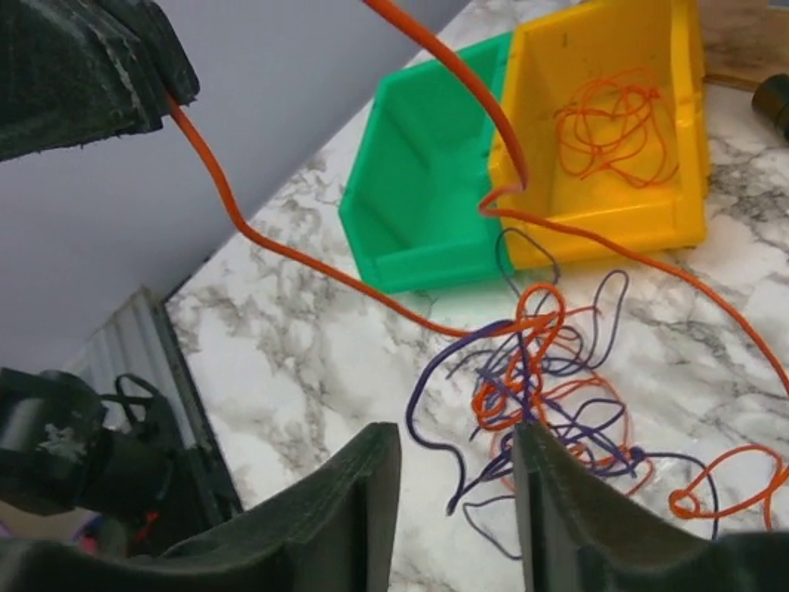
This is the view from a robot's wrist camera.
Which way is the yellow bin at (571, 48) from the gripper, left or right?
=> In the photo, the yellow bin is found to the right of the gripper.
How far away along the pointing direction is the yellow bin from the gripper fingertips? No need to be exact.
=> The axial distance from the jaws to the yellow bin is 0.36 meters.
